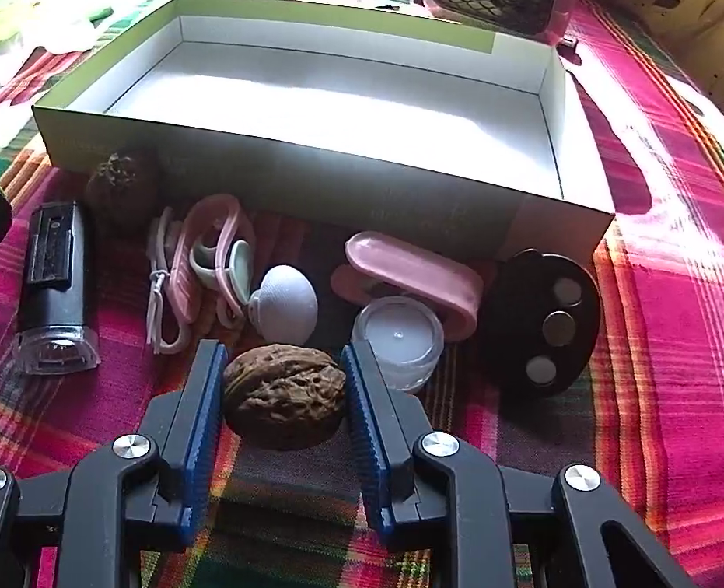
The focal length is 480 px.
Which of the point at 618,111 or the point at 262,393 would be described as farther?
the point at 618,111

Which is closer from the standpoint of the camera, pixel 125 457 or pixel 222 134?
pixel 125 457

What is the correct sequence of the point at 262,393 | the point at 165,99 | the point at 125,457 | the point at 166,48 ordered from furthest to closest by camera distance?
the point at 166,48 → the point at 165,99 → the point at 262,393 → the point at 125,457

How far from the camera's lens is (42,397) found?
127 mm

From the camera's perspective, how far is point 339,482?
0.13m

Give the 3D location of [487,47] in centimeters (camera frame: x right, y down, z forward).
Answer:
(7.8, -13.9, 24.7)

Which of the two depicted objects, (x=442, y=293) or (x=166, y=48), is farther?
(x=166, y=48)

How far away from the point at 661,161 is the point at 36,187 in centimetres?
34.8

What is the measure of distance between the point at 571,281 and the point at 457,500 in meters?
0.10

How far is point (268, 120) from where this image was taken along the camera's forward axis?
0.22 meters

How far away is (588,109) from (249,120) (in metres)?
0.21

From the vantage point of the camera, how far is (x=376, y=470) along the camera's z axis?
83 millimetres

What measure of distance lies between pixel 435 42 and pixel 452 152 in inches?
3.33

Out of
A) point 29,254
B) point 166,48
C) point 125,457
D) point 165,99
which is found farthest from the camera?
point 166,48

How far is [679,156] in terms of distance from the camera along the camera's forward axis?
0.26 meters

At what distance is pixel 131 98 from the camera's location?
0.736ft

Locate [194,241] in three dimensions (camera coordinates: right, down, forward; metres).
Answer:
(-0.056, -0.017, 0.153)

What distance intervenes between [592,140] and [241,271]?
0.491 feet

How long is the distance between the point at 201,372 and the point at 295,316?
0.136ft

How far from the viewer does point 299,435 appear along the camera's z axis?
4.09 inches

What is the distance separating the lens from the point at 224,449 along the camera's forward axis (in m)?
0.13

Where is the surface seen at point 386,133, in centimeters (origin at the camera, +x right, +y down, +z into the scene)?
(1.3, -7.7, 22.2)

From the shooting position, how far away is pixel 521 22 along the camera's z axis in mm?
287
